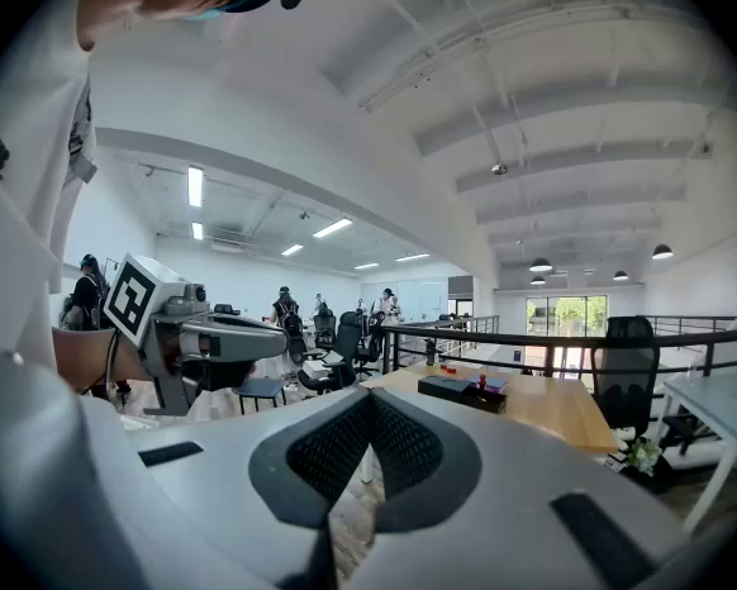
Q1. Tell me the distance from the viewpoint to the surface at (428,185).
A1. Depth: 277.6 cm.

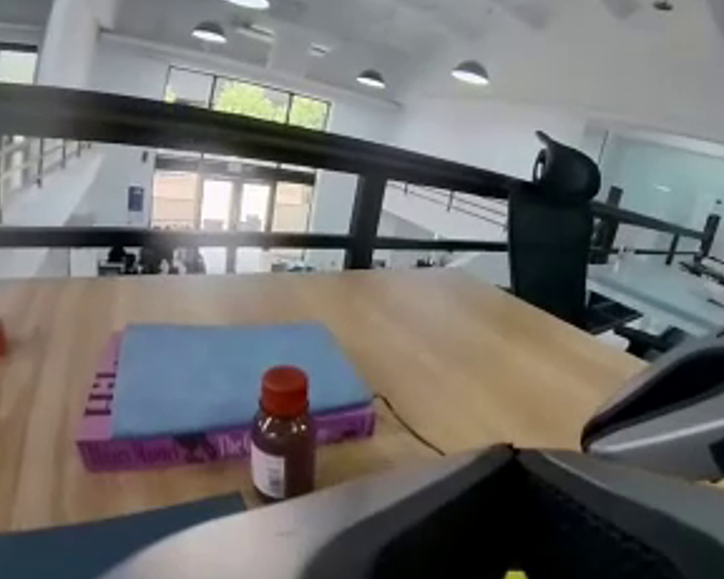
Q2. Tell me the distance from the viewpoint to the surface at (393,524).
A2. Depth: 6.9 cm.

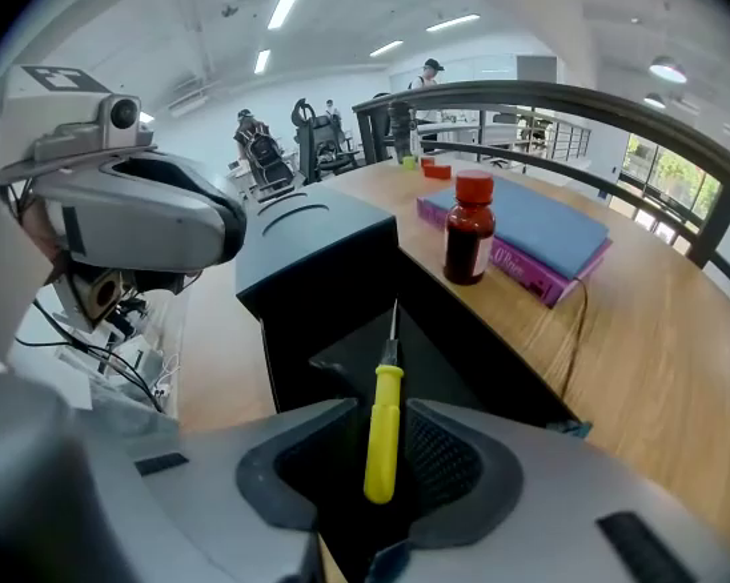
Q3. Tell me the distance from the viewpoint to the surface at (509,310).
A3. Depth: 15.7 cm.

